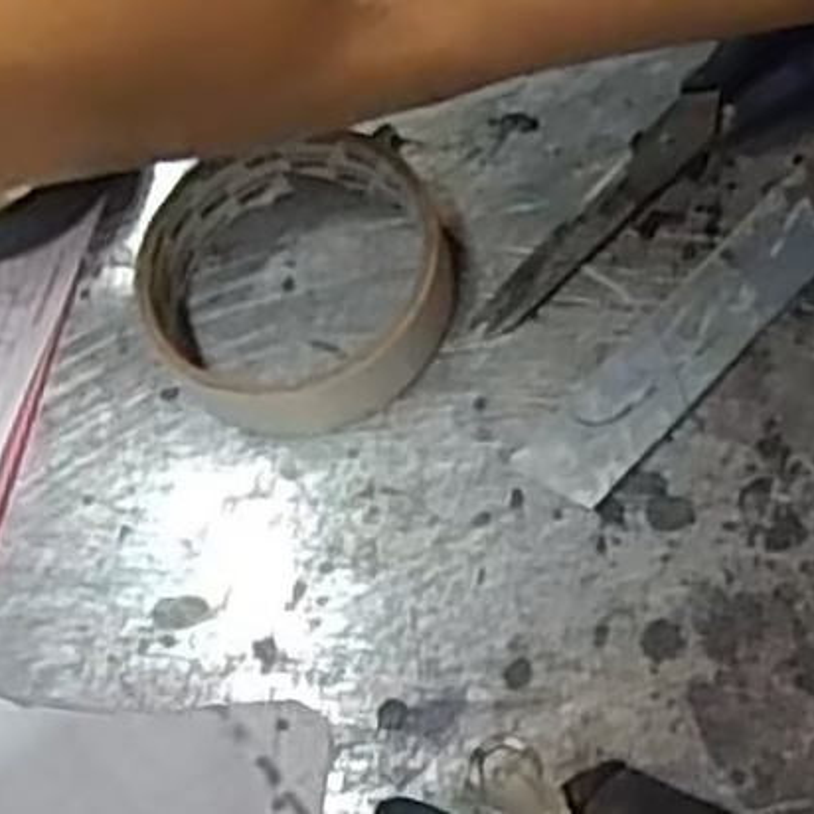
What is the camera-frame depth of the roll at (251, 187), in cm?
40.4
